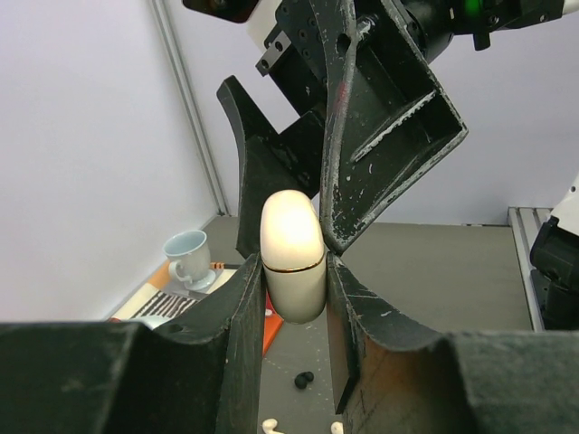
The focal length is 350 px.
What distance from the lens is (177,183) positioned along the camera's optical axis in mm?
884

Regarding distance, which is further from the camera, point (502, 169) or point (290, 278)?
point (502, 169)

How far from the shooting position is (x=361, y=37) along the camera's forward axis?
0.14m

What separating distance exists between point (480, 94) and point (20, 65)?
0.79 m

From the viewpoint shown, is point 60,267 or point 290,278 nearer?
point 290,278

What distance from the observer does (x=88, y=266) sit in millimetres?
671

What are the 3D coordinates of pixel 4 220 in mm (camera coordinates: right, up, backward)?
(-451, -4, -542)

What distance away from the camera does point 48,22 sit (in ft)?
1.94

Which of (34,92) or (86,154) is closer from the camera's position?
(34,92)

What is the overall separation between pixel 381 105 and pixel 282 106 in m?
0.70

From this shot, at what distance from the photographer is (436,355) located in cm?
3.6

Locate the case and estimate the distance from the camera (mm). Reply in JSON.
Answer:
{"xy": [292, 255], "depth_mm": 115}

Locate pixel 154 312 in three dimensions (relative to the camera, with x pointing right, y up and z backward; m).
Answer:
(-0.258, -0.175, -0.649)

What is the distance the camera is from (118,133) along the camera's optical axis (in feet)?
2.37

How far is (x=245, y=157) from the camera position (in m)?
0.23

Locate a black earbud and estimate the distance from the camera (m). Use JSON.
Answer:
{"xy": [303, 379], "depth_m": 0.472}

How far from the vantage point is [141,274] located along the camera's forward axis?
2.582 feet

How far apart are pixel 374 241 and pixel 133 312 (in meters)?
0.49

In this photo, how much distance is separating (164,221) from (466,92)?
2.321ft
